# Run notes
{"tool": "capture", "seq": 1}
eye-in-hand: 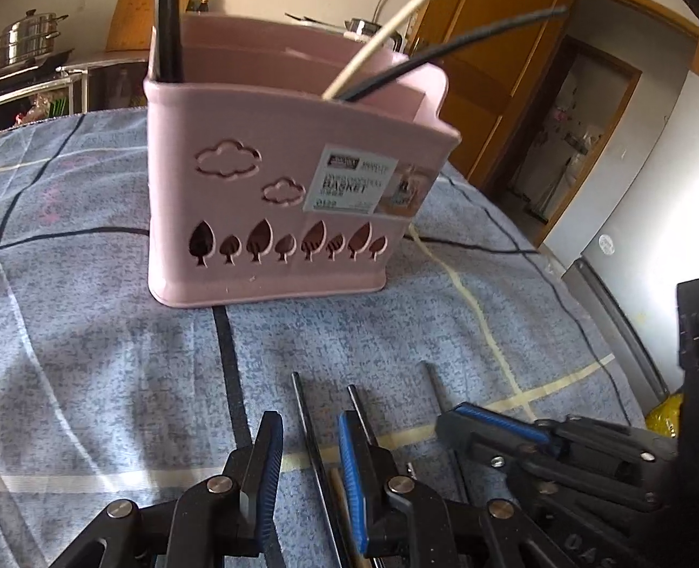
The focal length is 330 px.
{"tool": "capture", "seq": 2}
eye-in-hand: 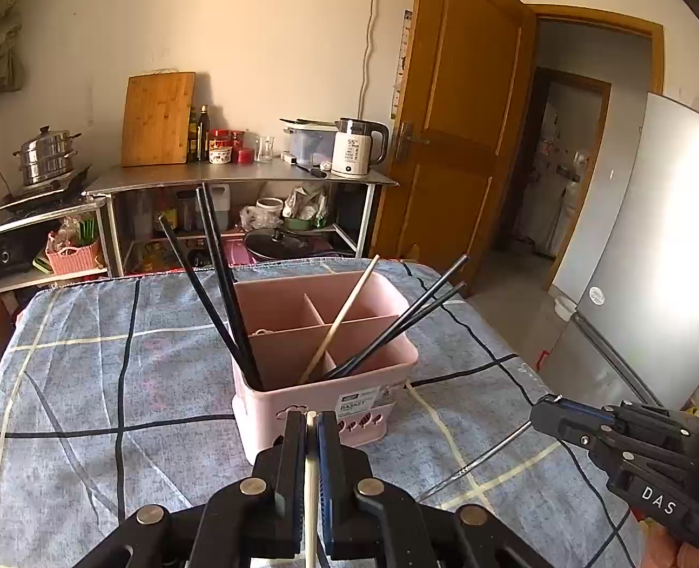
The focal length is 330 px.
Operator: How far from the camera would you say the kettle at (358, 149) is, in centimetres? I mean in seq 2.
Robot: The camera is 121.3 centimetres from the kettle at (358, 149).
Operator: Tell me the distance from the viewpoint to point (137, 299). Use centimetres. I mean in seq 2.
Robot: It's 43.2 centimetres away.
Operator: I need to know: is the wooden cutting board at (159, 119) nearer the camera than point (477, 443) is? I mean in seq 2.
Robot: No.
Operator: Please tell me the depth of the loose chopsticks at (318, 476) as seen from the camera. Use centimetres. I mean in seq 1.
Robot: Looks like 11.5 centimetres.
